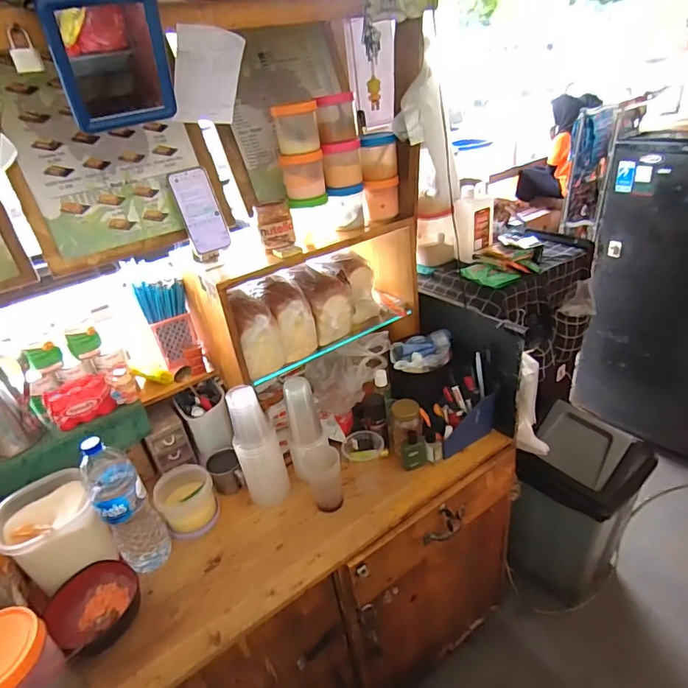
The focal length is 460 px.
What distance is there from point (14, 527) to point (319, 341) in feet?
2.331

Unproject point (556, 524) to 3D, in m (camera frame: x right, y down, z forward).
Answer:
(0.667, 0.568, 1.445)

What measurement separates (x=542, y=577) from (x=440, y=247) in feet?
3.812

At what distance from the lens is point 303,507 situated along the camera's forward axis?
3.348 ft

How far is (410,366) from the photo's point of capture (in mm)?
1086

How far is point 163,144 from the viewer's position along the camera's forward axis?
0.915m

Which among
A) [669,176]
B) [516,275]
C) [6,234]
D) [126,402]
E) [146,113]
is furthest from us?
[669,176]

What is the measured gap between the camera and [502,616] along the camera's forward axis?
1.481m

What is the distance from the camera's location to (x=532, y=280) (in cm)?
125.3

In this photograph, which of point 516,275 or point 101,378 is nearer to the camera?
point 101,378

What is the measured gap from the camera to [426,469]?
3.506 feet

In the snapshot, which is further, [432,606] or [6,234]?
[432,606]

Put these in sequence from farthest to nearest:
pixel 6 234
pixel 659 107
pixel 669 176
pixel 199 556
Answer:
pixel 659 107 > pixel 669 176 > pixel 199 556 > pixel 6 234

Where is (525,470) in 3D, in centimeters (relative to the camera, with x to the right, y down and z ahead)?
(57.8, 40.2, 146.7)

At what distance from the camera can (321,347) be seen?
3.728 feet

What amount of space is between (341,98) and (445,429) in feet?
2.487

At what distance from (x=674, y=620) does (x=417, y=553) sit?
1169 millimetres

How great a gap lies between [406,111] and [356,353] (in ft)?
1.817

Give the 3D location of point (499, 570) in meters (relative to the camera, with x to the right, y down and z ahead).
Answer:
(0.482, 0.701, 1.424)

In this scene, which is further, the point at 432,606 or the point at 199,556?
the point at 432,606

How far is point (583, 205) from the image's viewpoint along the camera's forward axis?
7.123ft

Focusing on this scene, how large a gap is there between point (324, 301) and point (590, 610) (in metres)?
1.424

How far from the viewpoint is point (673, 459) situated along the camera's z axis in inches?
79.91
